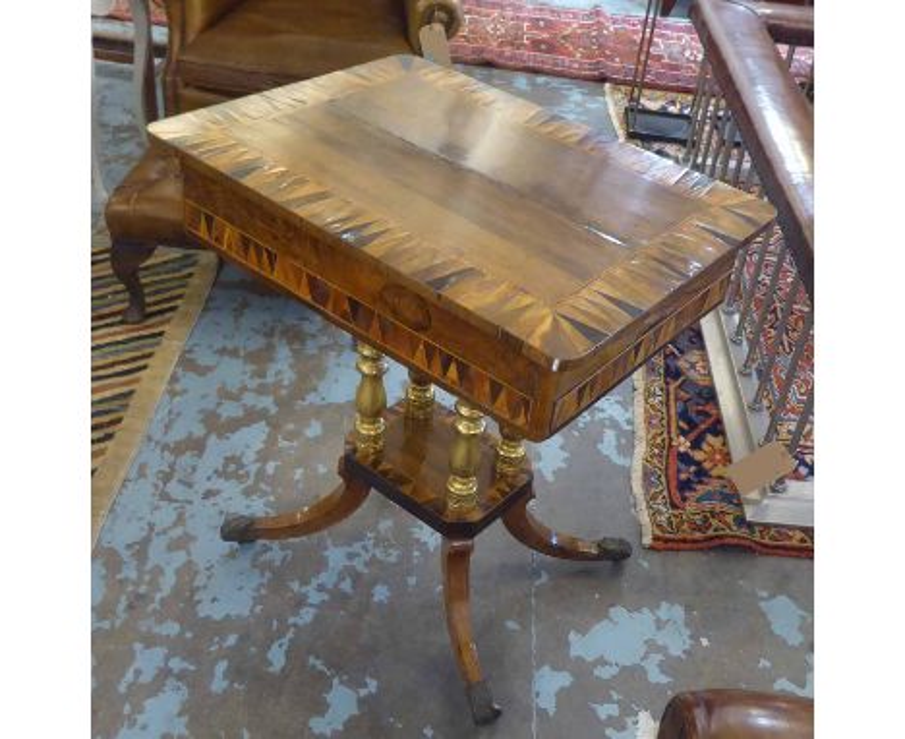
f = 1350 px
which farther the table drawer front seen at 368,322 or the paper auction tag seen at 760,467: the paper auction tag
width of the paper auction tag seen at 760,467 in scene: 0.06m
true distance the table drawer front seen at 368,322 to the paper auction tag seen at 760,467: 0.75m
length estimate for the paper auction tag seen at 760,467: 0.11m
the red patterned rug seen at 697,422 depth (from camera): 3.02m
